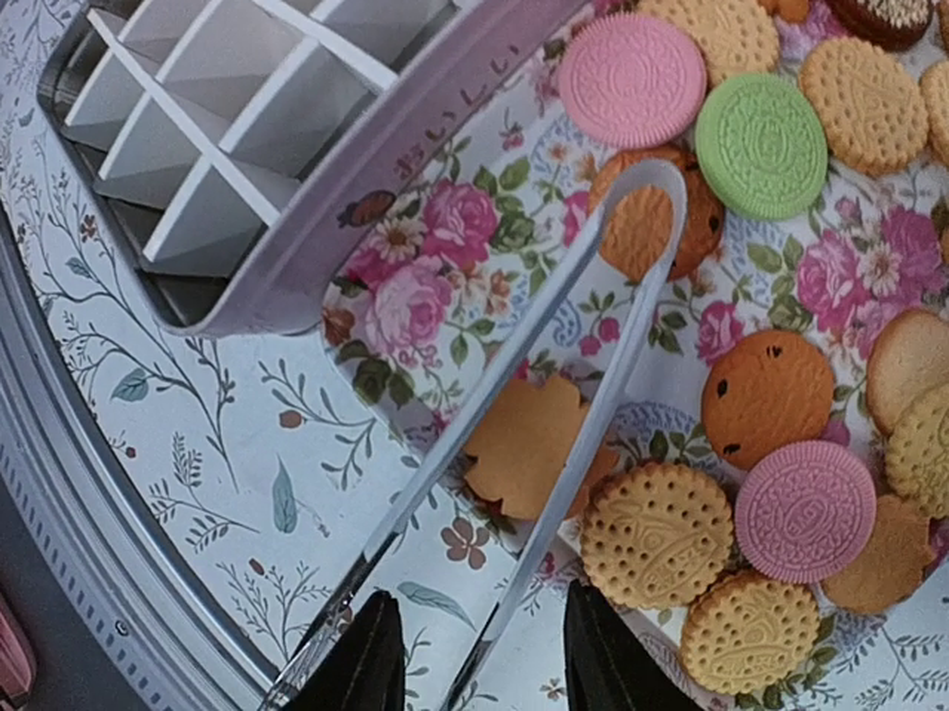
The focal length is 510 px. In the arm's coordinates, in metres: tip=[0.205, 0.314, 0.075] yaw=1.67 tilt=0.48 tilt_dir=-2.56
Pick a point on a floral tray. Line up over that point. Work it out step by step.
Floral tray: pixel (436, 288)
Spot straight below the gripper: (521, 528)
Offset right in the image: about -0.028 m
Offset up in the image: about 0.072 m
Image right, in the arm's axes = (cos(yaw), sin(yaw)) = (cos(1.67), sin(1.67)) = (-0.099, 0.995)
Image up, in the arm's axes = (-sin(yaw), cos(yaw)) = (-0.995, -0.099)
Move = offset right * image right + offset up * image up = -0.028 * (-0.099, 0.995) + 0.072 * (-0.995, -0.099) = (-0.069, -0.035) m
New position = tip + move = (0.205, 0.314) + (-0.069, -0.035) = (0.136, 0.279) m
Length of the move = sqrt((-0.069)^2 + (-0.035)^2) = 0.077 m
Already lined up (within 0.02 m)? 0.077 >= 0.02, so no
